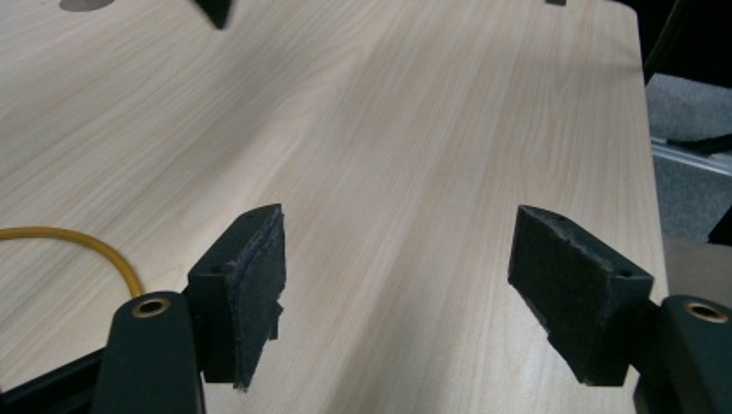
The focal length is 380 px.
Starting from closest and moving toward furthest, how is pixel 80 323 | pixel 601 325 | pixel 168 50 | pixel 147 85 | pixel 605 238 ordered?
pixel 601 325, pixel 80 323, pixel 605 238, pixel 147 85, pixel 168 50

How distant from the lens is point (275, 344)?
171 millimetres

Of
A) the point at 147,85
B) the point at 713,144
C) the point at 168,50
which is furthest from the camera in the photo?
the point at 713,144

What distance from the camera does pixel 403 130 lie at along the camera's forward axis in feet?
0.87

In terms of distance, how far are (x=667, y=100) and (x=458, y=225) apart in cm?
168.0

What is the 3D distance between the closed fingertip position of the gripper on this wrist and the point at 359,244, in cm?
9.4

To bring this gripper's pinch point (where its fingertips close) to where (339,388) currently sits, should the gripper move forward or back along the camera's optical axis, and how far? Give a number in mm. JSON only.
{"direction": "forward", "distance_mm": 47}

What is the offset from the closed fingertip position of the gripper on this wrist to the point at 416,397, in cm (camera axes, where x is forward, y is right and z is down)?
(4.6, 1.2, 7.4)

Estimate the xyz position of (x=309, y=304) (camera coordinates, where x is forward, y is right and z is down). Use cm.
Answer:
(18.3, -2.7, 4.7)

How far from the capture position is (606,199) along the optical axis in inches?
9.16

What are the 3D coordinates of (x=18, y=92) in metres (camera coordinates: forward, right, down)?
(0.276, -0.258, -0.085)

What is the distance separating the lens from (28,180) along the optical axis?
224mm

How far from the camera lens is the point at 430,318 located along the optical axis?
18.1cm

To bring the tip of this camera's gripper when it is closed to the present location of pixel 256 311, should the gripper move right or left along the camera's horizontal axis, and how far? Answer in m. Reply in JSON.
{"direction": "left", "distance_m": 0.033}

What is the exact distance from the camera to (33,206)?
0.21 meters

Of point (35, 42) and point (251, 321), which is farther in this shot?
point (35, 42)

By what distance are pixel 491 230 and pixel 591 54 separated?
0.788ft

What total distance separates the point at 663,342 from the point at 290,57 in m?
0.32

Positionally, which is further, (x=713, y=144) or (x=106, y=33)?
(x=713, y=144)

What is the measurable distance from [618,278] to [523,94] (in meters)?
0.26

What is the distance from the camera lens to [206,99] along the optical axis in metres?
0.28

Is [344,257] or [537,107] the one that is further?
[537,107]

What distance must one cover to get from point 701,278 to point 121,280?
41.8 centimetres

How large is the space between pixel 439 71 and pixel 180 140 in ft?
0.68

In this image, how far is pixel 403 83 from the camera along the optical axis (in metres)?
0.30

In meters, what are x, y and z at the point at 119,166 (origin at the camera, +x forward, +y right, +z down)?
(0.234, -0.155, -0.026)

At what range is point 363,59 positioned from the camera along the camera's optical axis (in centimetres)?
31.9
